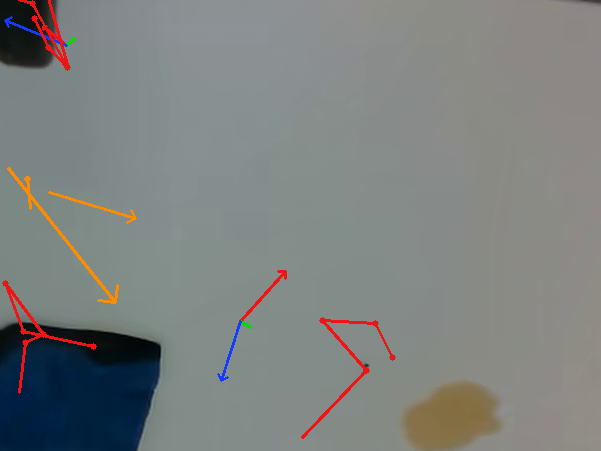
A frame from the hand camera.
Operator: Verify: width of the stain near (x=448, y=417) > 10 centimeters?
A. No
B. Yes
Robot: A. No
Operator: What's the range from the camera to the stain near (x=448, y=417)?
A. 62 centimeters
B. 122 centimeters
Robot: A. 62 centimeters
